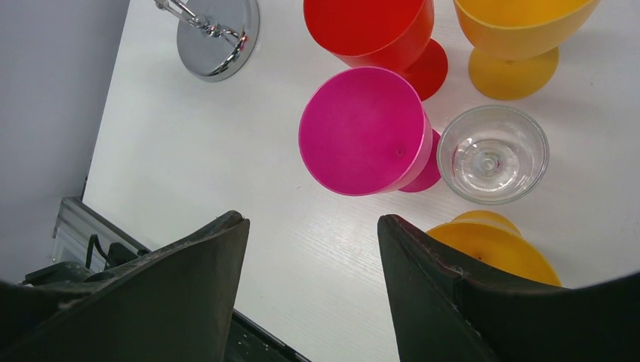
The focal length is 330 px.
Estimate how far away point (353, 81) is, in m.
0.218
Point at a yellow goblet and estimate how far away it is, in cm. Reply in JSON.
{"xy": [516, 30], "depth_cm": 17.0}
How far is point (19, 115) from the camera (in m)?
0.553
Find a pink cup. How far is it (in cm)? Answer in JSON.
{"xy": [367, 137], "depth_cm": 27.5}
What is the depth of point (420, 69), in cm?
34.6
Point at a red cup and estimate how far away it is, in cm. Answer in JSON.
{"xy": [374, 32], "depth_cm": 22.2}
